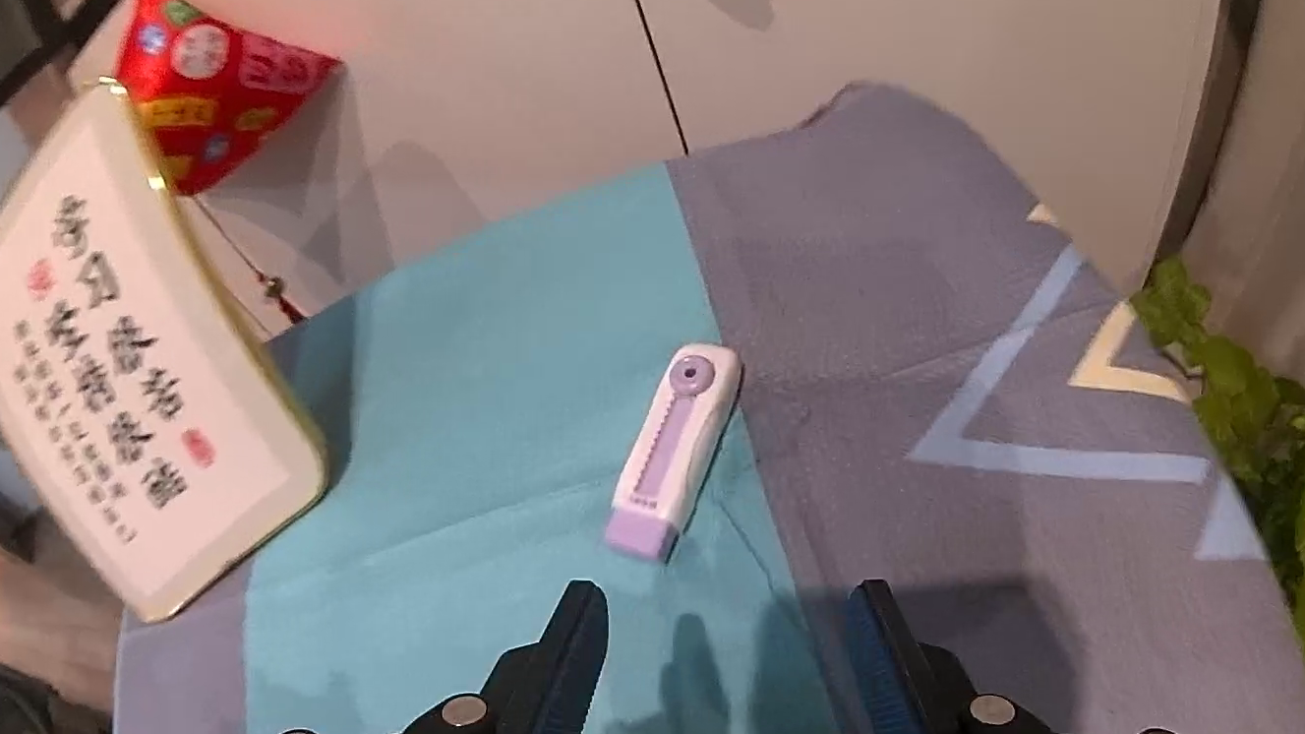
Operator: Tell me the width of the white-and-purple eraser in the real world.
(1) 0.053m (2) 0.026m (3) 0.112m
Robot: 2
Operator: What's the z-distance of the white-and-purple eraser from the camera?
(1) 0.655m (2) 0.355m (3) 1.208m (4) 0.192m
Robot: 4
